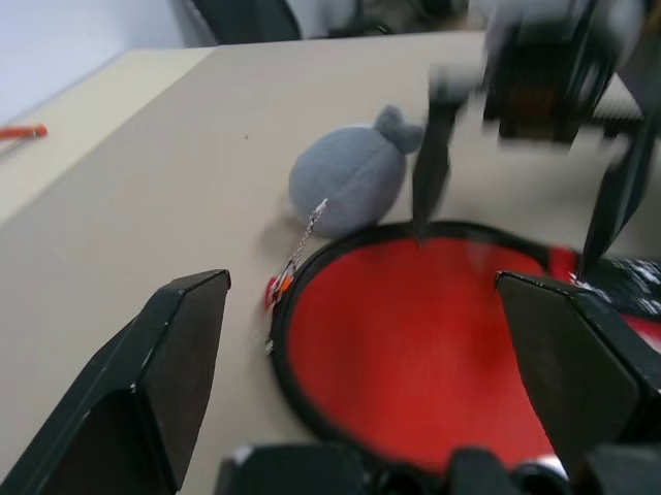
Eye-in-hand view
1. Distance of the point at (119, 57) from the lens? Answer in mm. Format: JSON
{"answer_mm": 747}
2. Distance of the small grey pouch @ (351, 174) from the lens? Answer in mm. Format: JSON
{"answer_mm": 267}
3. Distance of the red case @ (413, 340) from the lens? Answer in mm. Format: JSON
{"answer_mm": 218}
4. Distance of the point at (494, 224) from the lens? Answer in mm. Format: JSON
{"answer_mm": 289}
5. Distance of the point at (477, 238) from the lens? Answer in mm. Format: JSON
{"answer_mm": 262}
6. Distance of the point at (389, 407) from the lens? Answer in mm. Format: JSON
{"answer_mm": 194}
